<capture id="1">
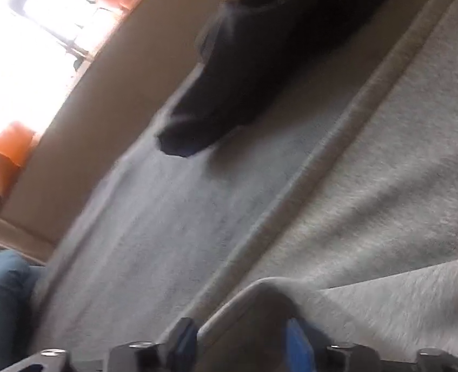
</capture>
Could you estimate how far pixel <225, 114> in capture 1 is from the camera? Estimated at 37.7 cm.
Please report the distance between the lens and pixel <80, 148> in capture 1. Approximately 128.9 cm.
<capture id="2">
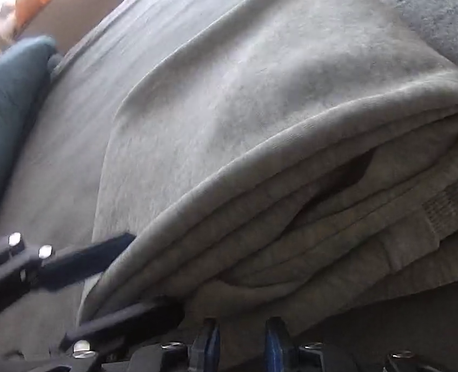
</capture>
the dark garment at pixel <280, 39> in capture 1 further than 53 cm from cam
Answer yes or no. no
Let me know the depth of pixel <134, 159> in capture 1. Depth: 59.7 cm.
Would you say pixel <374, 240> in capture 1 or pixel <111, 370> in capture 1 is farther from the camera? Looks like pixel <374, 240> in capture 1.
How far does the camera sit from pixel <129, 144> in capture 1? Roughly 129.9 cm.
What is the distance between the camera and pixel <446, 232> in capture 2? 15.5 cm, roughly.
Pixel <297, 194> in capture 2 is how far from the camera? 14.6 cm from the camera.
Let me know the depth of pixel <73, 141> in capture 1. Depth: 127.8 cm.
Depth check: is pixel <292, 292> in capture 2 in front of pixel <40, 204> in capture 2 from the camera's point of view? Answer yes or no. yes
